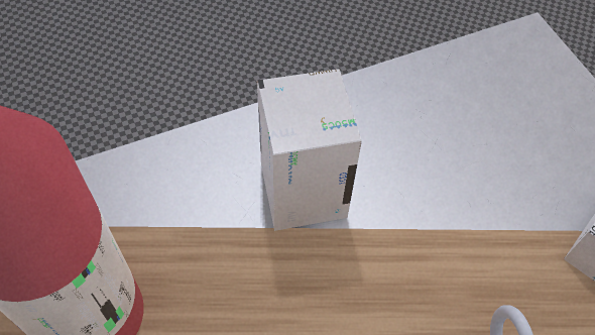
Tell me which of the bottle seen at (13,217) and the spot at pixel (161,135) is more distant from the lens. Answer: The spot at pixel (161,135) is the more distant one.
How far away from the viewer does the spot at pixel (424,126) sit? Answer: About 26.3 in from the camera.
How far is the spot at pixel (103,252) from me, looking through this camera? Answer: The camera is 17.0 in from the spot at pixel (103,252).
How do the spot at pixel (314,94) and the spot at pixel (233,72) compare, which is closer to the camera? Answer: The nearer one is the spot at pixel (314,94).
Looking at this photo, is the spot at pixel (337,185) or the spot at pixel (528,20) farther from where the picture was taken? Answer: The more distant is the spot at pixel (528,20).
